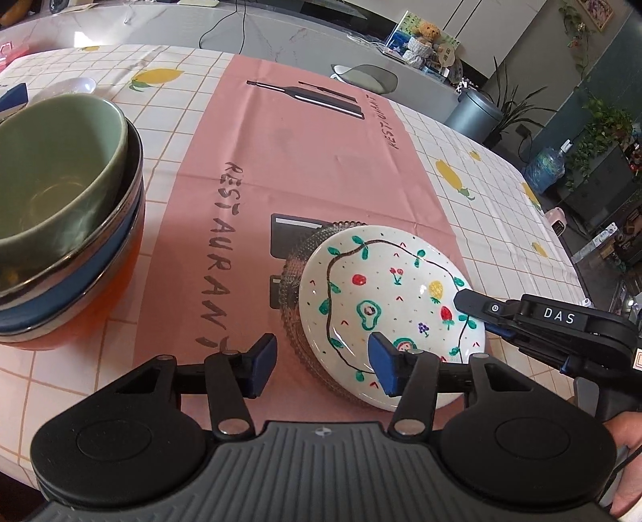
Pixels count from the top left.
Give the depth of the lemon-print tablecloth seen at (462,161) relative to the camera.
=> ~18.0 inches.
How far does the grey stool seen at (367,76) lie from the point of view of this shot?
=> ~40.8 inches.
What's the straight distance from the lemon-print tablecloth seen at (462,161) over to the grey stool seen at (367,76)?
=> ~32.8 inches.
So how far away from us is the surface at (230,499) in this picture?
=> ~1.5 inches.
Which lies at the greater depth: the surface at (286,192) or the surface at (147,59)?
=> The surface at (147,59).
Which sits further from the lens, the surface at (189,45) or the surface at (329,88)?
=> The surface at (189,45).
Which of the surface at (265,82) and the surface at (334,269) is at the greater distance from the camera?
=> The surface at (265,82).
